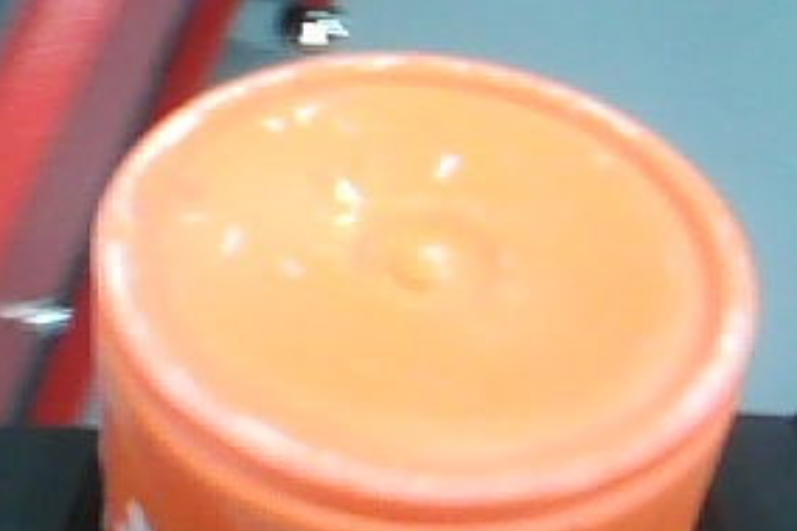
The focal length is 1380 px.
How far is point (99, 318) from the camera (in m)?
0.096
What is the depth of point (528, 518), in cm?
8.5
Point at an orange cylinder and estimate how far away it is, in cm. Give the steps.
Position in the image: (425, 245)
Opposite edges: (99, 452), (722, 452)
Size in pixels = 722 − 99 = 623 px
True size ≈ 4.4 cm
Depth = focal length × true size ÷ size in pixels = 1380 × 4.4 ÷ 623 = 9.7 cm
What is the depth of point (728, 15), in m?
1.762
